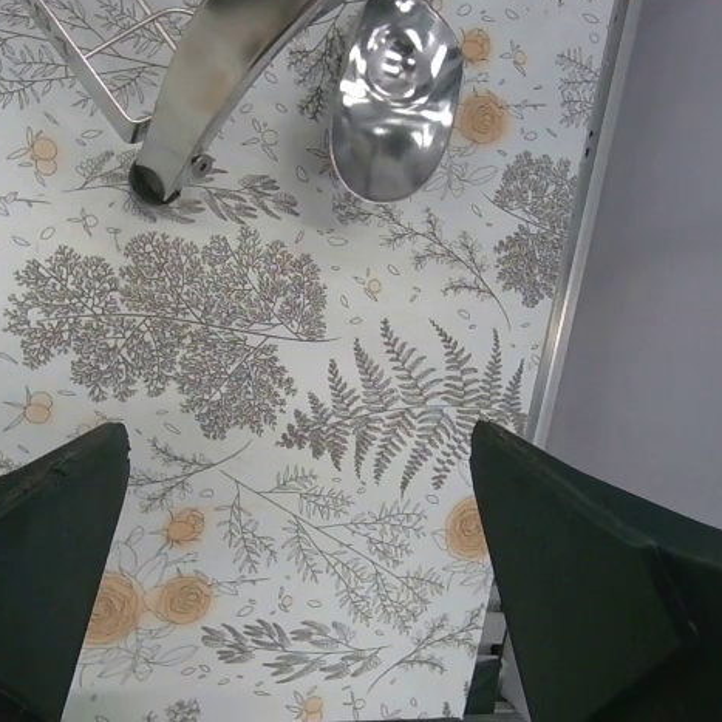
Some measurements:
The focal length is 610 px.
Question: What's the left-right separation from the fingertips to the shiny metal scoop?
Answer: right by 4.2 centimetres

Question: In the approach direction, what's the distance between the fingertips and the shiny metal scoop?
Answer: approx. 19.2 centimetres

